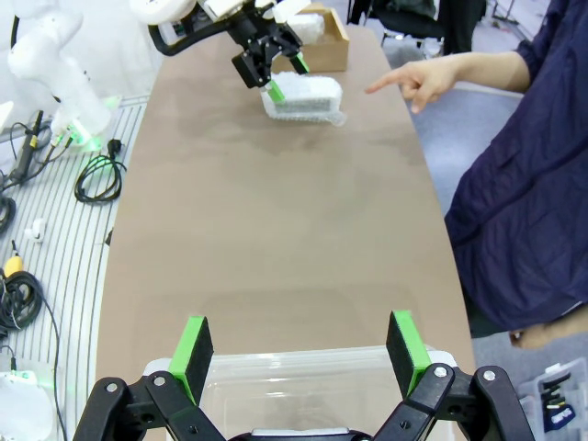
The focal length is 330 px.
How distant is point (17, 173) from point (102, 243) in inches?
17.96

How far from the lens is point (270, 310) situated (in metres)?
0.489

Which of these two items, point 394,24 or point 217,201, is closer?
point 217,201

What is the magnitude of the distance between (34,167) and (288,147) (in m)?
0.825

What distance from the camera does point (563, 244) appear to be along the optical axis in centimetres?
39.2

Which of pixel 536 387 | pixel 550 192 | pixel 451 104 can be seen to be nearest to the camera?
pixel 550 192

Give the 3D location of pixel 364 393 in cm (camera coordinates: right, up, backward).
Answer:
(10.0, -23.9, -43.6)

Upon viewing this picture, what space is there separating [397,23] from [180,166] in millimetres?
1864

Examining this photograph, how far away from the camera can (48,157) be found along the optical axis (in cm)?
75.9

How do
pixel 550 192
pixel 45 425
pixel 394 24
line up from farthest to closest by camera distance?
pixel 394 24
pixel 45 425
pixel 550 192

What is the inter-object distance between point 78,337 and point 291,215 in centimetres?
52.7

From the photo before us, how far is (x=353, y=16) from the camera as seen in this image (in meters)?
2.100

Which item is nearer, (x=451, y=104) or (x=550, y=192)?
(x=550, y=192)

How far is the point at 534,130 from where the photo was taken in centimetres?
42.0

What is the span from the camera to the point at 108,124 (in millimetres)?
866

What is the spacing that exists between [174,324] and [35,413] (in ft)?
1.372

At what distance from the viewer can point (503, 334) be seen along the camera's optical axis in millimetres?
1312

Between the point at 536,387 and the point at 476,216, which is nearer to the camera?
the point at 476,216

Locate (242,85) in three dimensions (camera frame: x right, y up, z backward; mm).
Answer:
(-122, 330, -727)

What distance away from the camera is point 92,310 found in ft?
2.026

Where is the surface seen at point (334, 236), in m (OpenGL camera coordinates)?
(0.066, -0.014, -0.544)

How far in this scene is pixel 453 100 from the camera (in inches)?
79.69

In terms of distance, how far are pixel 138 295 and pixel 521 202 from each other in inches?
25.81
